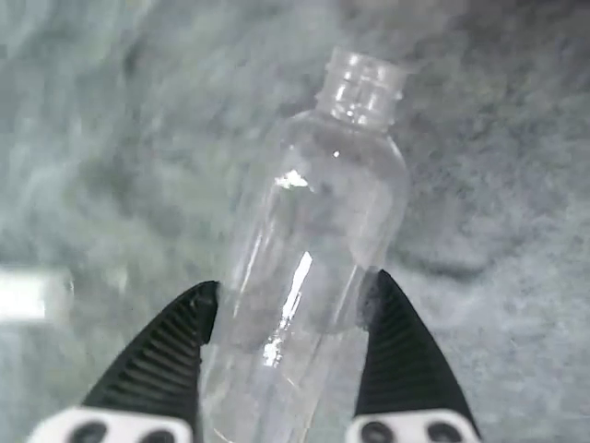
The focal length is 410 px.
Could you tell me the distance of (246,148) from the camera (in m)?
0.13

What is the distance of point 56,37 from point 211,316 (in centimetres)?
8.9

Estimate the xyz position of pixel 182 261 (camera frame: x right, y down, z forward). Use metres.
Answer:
(-0.042, 0.014, 0.145)

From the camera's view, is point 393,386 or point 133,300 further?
point 133,300

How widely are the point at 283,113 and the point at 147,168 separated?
0.153 feet

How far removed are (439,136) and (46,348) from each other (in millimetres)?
164

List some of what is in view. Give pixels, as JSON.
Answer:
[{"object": "clear bottle", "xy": [313, 185]}]

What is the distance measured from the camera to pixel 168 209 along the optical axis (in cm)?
13.8

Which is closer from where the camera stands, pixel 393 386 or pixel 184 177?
pixel 393 386

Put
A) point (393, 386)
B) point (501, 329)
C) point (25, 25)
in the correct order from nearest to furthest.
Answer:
point (393, 386) → point (25, 25) → point (501, 329)

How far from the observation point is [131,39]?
11.7cm

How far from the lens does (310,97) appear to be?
0.12 meters

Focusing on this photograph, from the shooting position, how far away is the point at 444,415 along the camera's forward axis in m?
0.08

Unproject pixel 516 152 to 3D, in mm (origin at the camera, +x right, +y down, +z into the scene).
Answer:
(65, -21, 126)

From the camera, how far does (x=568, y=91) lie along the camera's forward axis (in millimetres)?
119

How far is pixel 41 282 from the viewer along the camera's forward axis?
0.495ft

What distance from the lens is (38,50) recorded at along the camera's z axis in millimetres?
118

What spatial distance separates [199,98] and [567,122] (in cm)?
10.8
